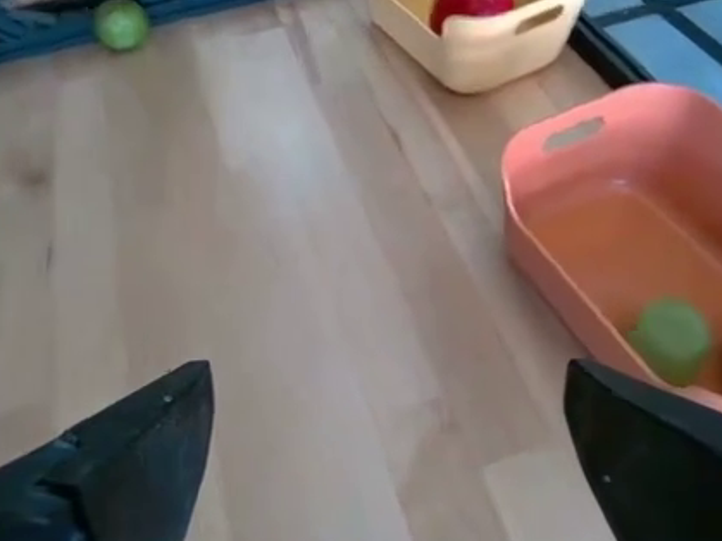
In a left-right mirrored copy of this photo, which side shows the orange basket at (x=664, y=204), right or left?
left
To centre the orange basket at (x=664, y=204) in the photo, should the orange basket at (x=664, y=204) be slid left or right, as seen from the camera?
left
